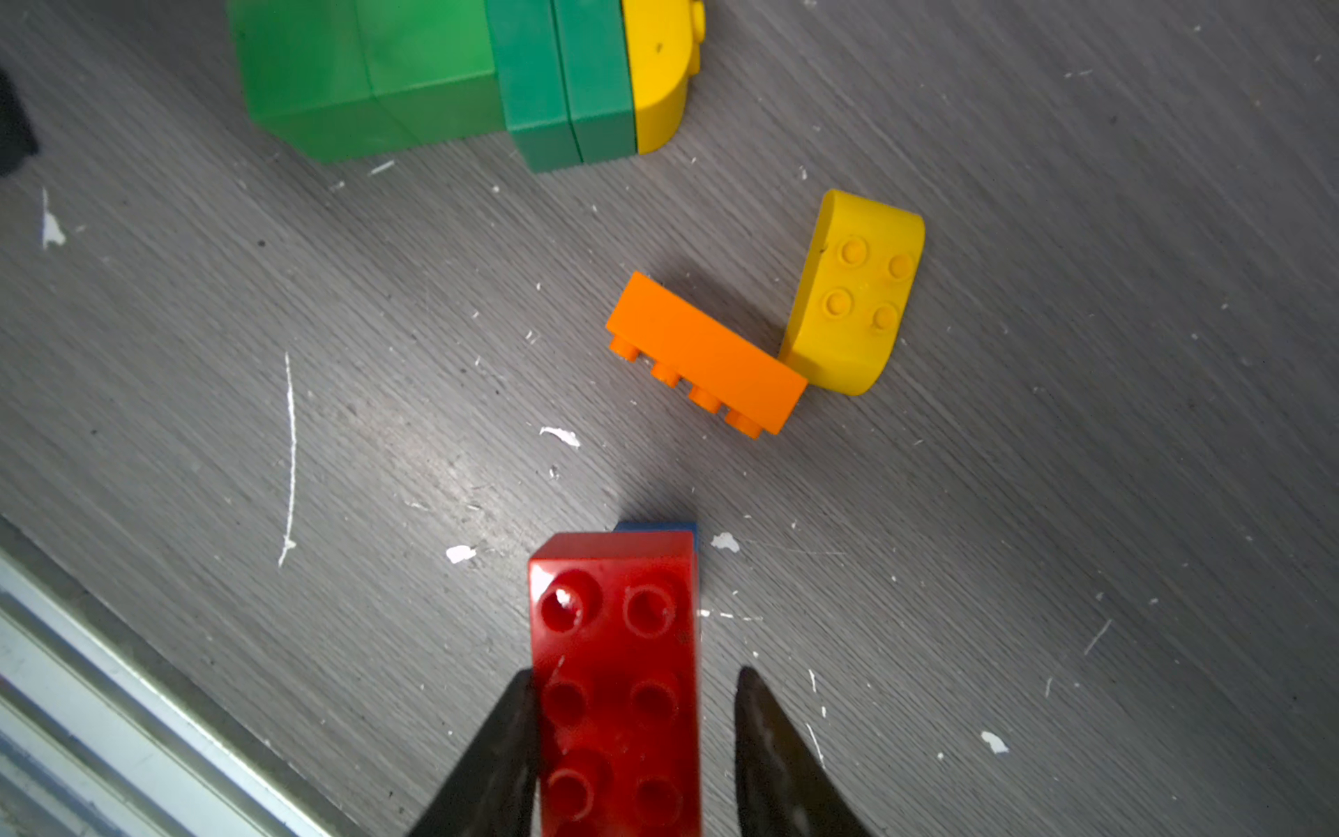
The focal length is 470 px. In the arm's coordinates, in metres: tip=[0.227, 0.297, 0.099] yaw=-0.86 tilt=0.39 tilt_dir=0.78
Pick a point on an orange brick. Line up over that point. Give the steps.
Orange brick: pixel (657, 326)
Where the gripper would land: (649, 689)
Gap right in the image ≈ 0.001 m
Gap up in the image ≈ 0.075 m
Image right, in the arm's axes = (cos(yaw), sin(yaw)) = (cos(-0.86), sin(-0.86)) = (0.652, -0.758)
Image up, in the arm's axes = (-sin(yaw), cos(yaw)) = (0.758, 0.652)
Move = gap right × image right + gap up × image up = 0.001 × (0.652, -0.758) + 0.075 × (0.758, 0.652) = (0.058, 0.048) m
New position = tip + move = (0.227, 0.297) + (0.058, 0.048) = (0.285, 0.345) m
Distance to move = √(0.058² + 0.048²) = 0.075 m
Lined up before moving (within 0.02 m)? 0.075 ≥ 0.02, so no
